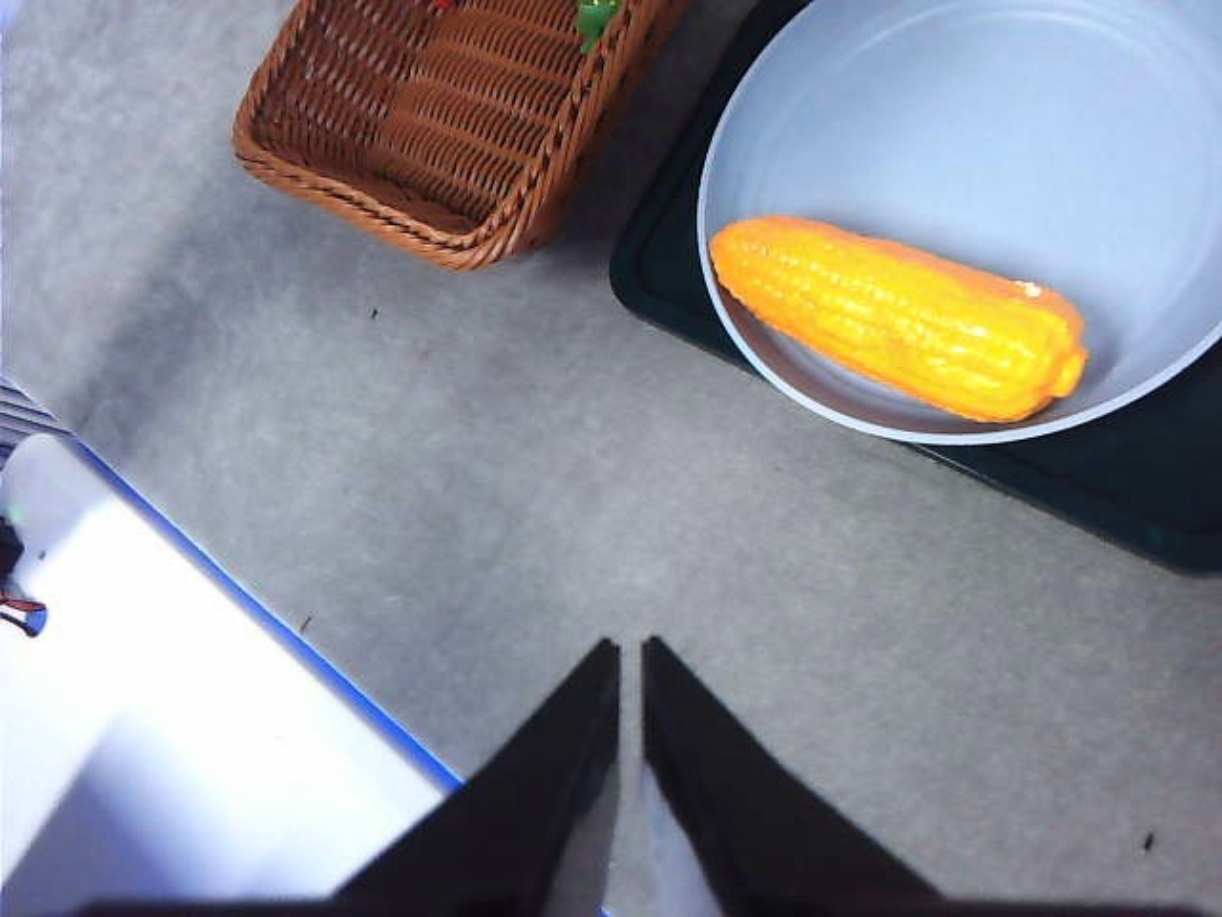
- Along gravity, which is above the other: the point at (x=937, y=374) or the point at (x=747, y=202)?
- the point at (x=937, y=374)
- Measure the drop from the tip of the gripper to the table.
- 206 mm
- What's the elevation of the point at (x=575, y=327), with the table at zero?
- 0 mm
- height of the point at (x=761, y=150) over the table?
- 19 mm
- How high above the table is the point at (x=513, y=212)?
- 65 mm
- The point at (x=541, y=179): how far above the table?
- 63 mm
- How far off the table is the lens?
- 323 mm
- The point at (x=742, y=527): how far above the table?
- 0 mm
